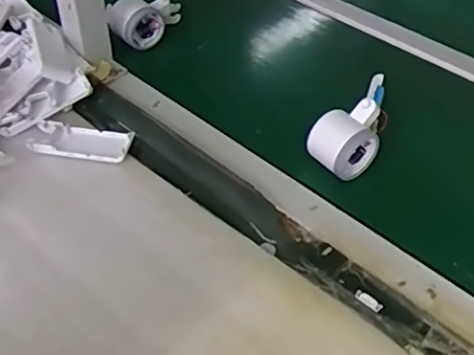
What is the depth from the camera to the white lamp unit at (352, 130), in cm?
61.9
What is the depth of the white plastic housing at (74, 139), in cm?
59.3
